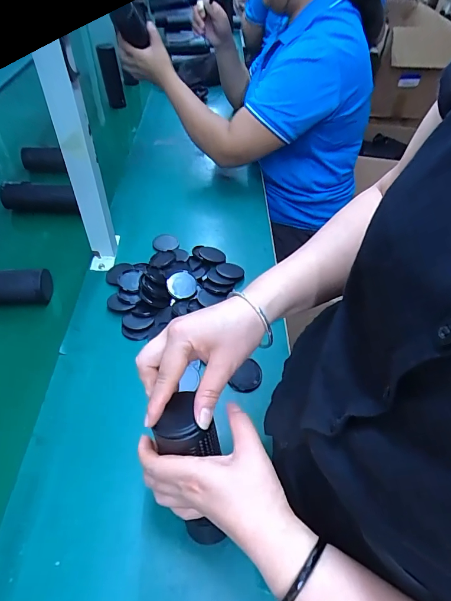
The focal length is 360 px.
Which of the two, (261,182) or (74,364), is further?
(261,182)

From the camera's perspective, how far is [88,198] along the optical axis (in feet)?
1.930

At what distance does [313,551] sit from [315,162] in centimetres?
83.4

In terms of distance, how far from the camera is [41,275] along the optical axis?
1.919ft

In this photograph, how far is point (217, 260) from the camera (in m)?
0.671

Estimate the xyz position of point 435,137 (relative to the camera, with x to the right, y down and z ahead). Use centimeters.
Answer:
(11.4, -8.8, 19.4)

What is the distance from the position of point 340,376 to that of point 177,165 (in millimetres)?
800

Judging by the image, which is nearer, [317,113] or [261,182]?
[317,113]

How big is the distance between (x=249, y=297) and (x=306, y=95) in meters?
0.625

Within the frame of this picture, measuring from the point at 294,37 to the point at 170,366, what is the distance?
2.601 feet

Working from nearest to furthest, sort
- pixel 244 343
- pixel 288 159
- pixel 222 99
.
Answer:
pixel 244 343 → pixel 288 159 → pixel 222 99

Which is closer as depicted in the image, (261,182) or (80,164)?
(80,164)

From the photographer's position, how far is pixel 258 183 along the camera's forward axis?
0.893 metres

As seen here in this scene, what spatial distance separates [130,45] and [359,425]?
35.82 inches

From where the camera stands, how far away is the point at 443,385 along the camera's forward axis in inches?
5.97

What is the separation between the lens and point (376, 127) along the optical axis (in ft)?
6.565

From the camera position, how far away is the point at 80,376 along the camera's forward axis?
0.526 meters

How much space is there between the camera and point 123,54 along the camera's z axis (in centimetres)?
83.1

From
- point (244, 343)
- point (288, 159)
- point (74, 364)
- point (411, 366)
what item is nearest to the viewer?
point (411, 366)

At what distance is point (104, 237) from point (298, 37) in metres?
0.587

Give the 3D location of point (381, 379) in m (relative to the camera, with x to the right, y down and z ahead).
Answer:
(0.085, 0.044, 0.198)

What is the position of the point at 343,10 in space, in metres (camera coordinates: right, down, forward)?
(0.258, -0.637, 0.790)

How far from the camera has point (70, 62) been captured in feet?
1.465
